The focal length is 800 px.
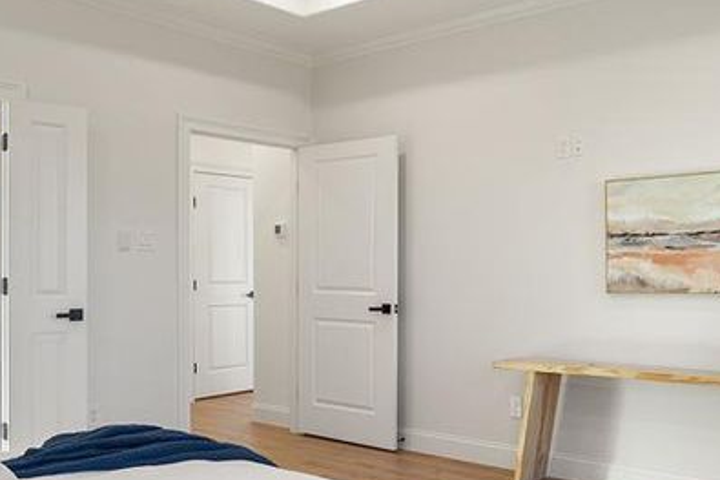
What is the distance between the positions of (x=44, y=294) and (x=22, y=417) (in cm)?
64

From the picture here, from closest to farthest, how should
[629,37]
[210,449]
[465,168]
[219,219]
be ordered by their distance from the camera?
[210,449], [629,37], [465,168], [219,219]

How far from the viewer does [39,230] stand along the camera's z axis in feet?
14.6

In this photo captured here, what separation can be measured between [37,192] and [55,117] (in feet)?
1.37

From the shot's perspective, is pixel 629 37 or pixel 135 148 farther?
pixel 135 148

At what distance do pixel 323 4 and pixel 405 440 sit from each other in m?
2.81

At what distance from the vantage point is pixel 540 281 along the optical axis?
457 cm

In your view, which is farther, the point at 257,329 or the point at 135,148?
the point at 257,329

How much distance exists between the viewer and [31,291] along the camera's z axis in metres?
4.41

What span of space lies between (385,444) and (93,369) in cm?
183

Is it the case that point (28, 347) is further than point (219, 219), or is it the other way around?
point (219, 219)

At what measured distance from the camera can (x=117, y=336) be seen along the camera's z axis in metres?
4.88

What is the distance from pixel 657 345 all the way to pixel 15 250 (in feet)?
11.0

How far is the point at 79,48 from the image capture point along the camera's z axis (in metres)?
4.80

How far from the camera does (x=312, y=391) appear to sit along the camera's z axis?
5.73m

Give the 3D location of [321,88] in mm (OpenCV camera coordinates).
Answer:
(-249, -1091, 5927)

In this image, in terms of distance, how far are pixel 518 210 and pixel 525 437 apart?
1324 millimetres

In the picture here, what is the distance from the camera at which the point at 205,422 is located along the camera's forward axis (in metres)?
6.43

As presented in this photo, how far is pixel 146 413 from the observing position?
4985 millimetres

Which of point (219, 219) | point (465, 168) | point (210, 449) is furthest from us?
point (219, 219)

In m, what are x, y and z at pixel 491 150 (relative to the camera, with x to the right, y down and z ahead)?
(0.82, -0.54, 4.85)

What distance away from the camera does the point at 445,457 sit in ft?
16.4

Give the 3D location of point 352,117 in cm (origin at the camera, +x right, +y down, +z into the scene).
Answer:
(-3, -85, 570)
